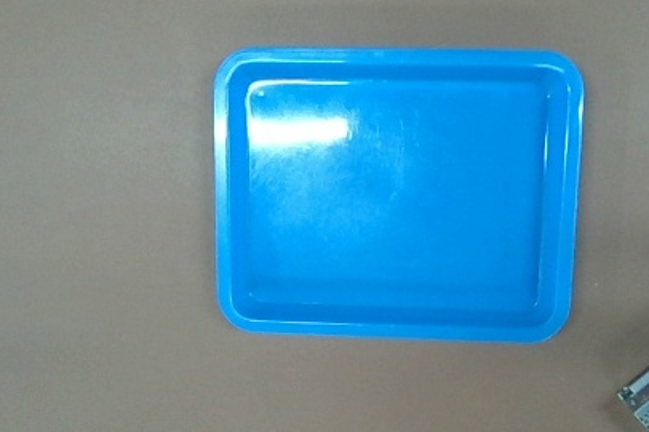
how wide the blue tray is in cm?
33.2

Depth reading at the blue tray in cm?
59.5

